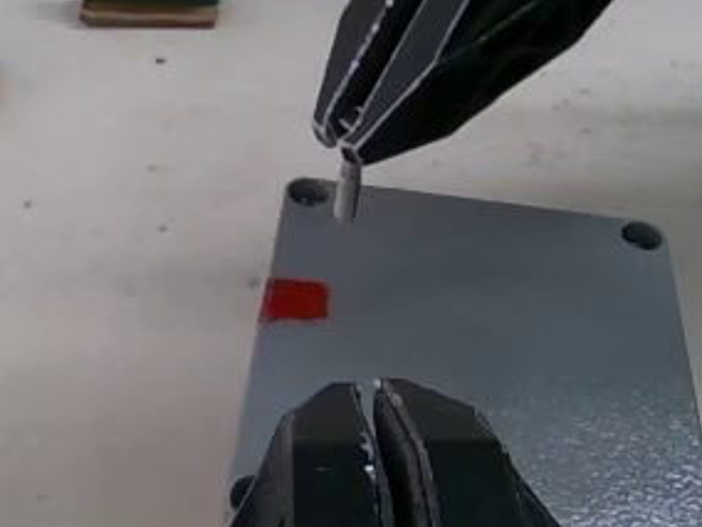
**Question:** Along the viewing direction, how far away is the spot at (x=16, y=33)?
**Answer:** 31.3 centimetres.

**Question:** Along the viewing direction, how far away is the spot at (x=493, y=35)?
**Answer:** 14.7 centimetres.

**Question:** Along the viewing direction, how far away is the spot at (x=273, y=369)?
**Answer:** 14.4 centimetres.

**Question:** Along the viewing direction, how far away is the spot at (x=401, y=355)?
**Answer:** 15.0 centimetres.

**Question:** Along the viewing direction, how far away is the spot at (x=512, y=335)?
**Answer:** 15.7 centimetres.

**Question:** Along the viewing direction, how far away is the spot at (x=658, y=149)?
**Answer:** 30.7 centimetres.

